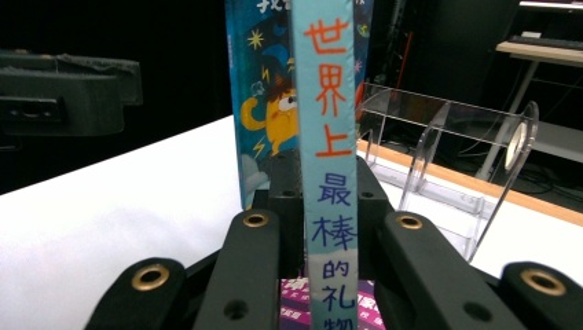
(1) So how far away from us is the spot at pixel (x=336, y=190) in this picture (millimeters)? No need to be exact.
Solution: 66mm
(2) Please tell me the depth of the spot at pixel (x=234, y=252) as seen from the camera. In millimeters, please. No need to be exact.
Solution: 63mm
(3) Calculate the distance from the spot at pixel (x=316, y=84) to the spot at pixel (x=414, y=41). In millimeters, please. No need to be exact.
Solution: 2031mm
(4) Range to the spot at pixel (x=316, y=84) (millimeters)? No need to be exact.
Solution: 60mm
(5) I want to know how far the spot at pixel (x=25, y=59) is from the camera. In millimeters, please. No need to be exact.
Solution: 136mm
